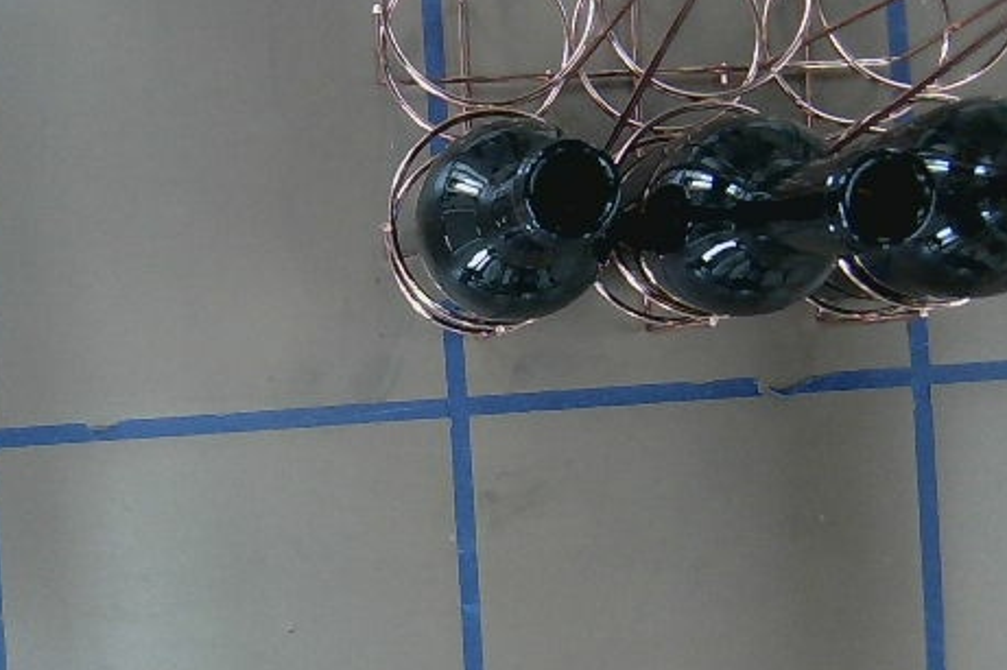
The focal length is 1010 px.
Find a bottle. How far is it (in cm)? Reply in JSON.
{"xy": [520, 201], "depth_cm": 26.8}
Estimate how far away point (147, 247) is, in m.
0.517
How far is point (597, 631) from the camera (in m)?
0.521
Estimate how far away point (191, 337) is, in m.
0.518
